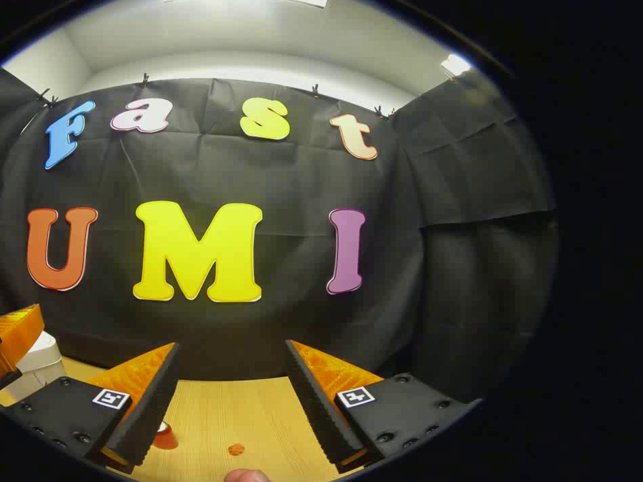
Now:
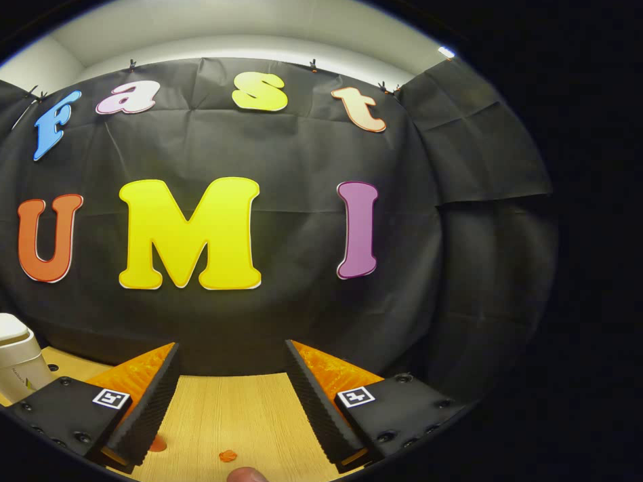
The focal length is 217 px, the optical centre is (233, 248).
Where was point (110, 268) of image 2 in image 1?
[121, 280]
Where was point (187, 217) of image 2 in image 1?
[198, 237]
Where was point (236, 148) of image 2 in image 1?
[243, 176]
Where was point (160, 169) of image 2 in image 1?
[173, 191]
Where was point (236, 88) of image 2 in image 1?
[244, 114]
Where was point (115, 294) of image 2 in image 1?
[126, 304]
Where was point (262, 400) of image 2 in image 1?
[262, 403]
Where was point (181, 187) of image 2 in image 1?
[193, 209]
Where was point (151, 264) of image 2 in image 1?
[164, 278]
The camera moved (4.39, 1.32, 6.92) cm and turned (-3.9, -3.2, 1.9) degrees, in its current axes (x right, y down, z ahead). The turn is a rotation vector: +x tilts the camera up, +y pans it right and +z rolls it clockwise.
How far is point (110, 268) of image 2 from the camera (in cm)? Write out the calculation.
Match in image 1: (121, 280)
Lens distortion: too large to triangulate
Depth by eye ≈ 47.8 cm
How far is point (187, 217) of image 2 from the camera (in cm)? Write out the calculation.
Match in image 1: (198, 237)
Lens distortion: small
Without the rotation = (198, 237) rotated by (3.9, 3.2, -1.9) degrees = (210, 223)
Shift in x = 210 - 187 = 23 px
Pixels from centre = 210 - 233 = -23 px
Depth = (focal length * move right - pixels from centre * move ahead) / shift = (217 * 4.39 - (-23) * 6.92) / 23 = (952.63 - (-159.16)) / 23 = 1111.79 / 23 = 48.3 cm
